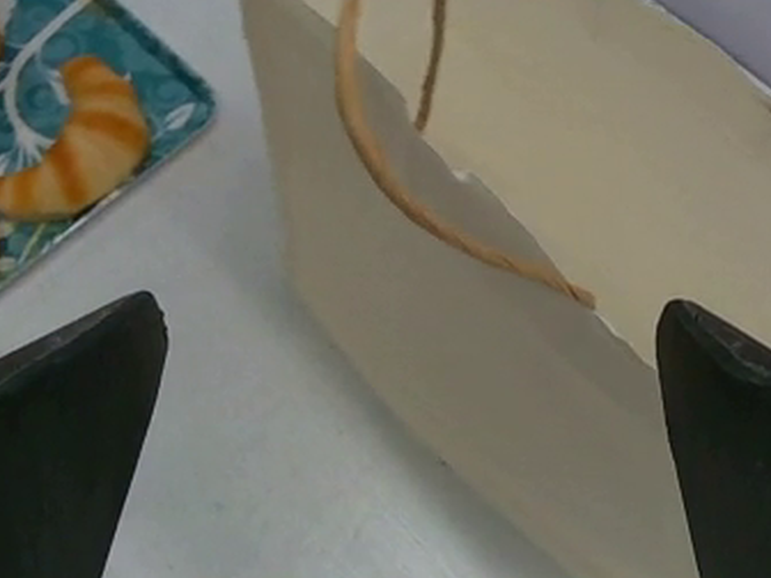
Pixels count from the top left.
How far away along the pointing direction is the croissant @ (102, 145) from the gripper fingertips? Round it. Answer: 29 cm
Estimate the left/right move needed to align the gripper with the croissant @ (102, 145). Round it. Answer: 20 cm left
